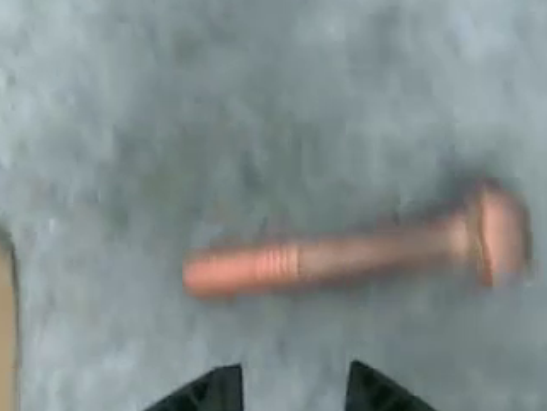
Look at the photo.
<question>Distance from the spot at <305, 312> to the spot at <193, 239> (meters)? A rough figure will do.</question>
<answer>0.03 m</answer>
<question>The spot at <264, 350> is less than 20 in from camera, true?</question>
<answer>yes</answer>
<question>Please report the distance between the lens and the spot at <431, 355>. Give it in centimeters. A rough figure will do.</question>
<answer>16 cm</answer>
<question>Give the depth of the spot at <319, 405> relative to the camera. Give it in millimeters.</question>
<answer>169 mm</answer>
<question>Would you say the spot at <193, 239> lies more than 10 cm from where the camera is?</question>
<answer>yes</answer>
